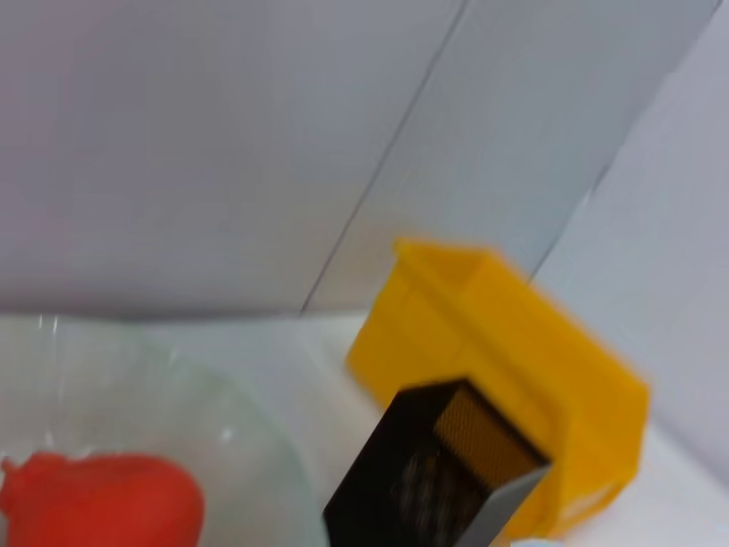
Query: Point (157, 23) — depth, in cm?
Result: I'd estimate 38.1 cm.
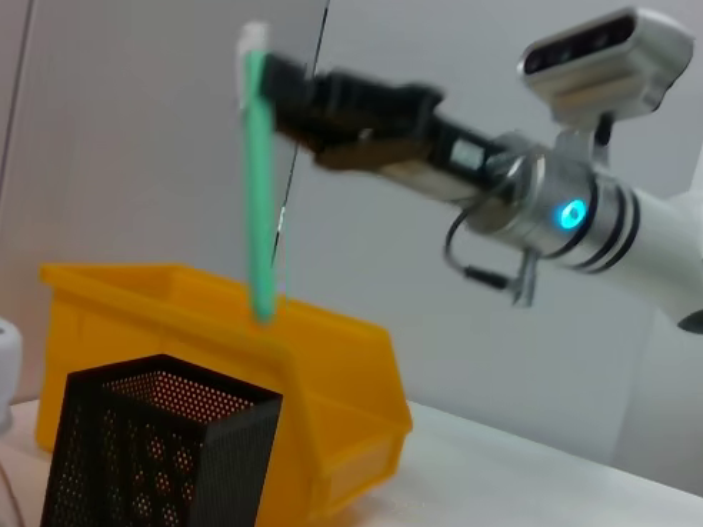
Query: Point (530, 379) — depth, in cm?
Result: I'd estimate 88.0 cm.
